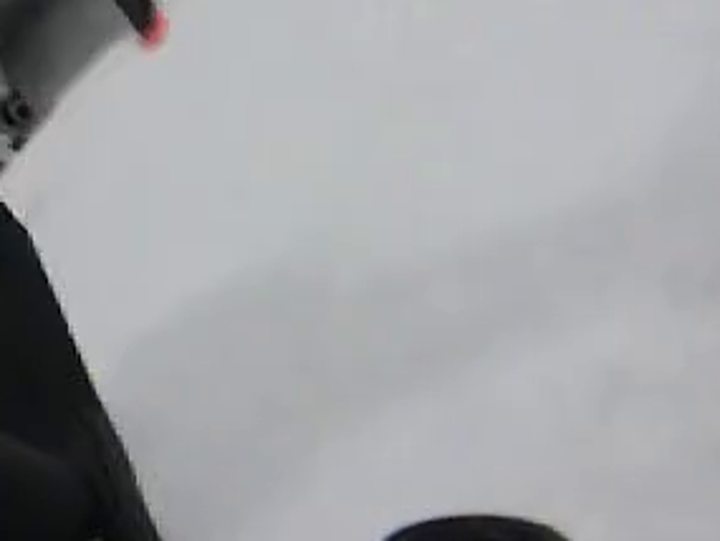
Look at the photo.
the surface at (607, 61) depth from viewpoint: 41.3 cm
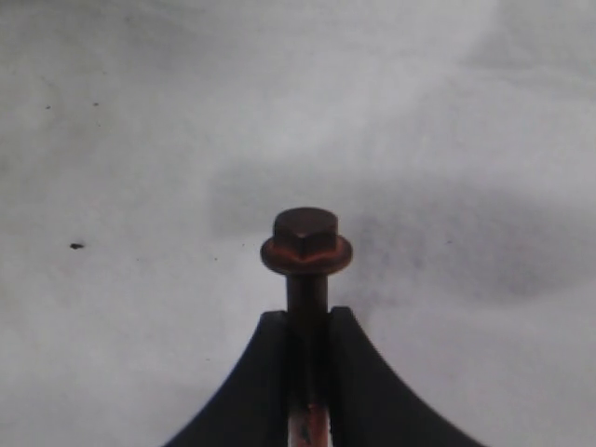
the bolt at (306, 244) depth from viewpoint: 9.2 cm
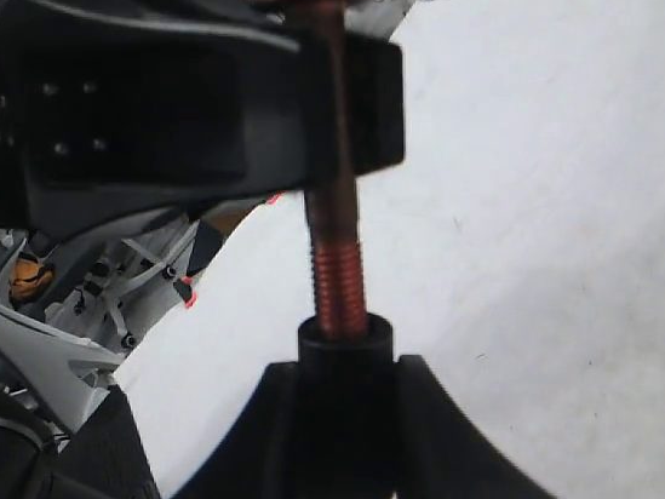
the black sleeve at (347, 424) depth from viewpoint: 10.6 cm
